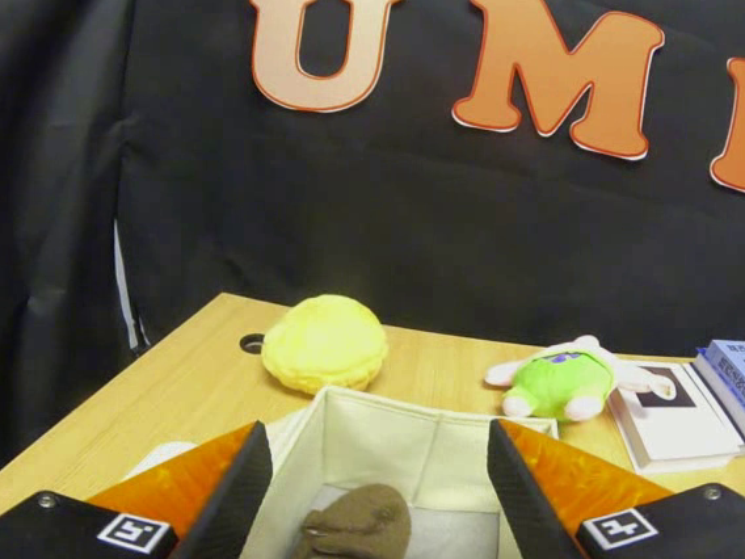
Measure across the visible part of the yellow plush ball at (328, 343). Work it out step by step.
Real size ≈ 15.9 cm
Edge pixels: (262, 350), (386, 337)
Apparent size = √((386 - 262)² + (350 - 337)²) = 125 px
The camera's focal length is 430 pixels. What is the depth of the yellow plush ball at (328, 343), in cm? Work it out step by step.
Distance from the camera = focal length · real size / apparent size = 430 · 15.9 / 125 = 54.7 cm
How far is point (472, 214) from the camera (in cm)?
75.9
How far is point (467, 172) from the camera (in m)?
0.738
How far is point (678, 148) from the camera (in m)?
0.633
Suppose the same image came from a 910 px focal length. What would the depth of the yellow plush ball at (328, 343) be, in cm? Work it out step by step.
Distance from the camera = focal length · real size / apparent size = 910 · 15.9 / 125 = 115.8 cm
